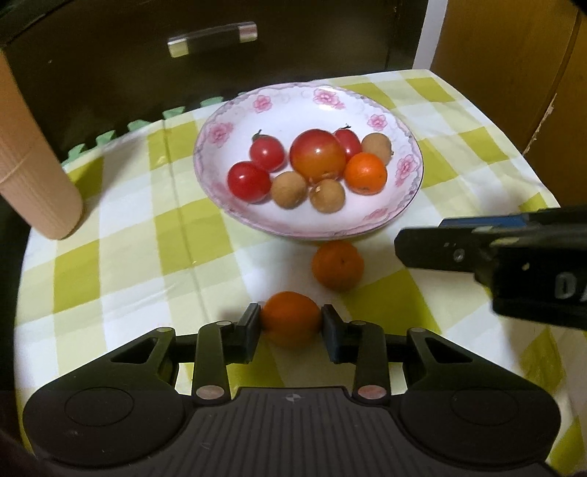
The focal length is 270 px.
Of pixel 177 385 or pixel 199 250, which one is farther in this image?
pixel 199 250

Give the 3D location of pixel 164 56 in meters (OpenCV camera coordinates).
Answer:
(-0.133, -0.200, 0.211)

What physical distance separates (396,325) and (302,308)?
0.240 feet

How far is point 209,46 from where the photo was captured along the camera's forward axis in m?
0.209

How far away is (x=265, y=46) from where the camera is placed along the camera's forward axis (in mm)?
241

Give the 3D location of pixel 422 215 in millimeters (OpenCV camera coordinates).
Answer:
(107, -27, 208)

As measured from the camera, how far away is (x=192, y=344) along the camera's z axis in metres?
0.091

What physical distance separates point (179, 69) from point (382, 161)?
231 millimetres

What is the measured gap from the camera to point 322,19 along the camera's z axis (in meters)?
0.226

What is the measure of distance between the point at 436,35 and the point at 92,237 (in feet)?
3.345

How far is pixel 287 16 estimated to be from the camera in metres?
0.215

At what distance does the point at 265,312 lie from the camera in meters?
0.140

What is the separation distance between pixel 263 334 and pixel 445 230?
0.119 m

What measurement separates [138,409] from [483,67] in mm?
918

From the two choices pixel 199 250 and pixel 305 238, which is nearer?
pixel 305 238

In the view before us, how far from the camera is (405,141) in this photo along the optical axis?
0.681ft

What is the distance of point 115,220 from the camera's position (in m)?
0.199

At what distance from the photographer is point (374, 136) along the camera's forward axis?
0.204 meters

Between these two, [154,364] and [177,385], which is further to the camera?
[177,385]

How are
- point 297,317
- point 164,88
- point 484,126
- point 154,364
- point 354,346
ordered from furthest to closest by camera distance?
point 484,126, point 164,88, point 297,317, point 354,346, point 154,364

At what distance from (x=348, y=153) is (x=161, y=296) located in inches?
6.90

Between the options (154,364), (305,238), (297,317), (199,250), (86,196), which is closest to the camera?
(154,364)

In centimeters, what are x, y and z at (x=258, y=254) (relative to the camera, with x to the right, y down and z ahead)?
(-2.4, 0.4, 18.9)
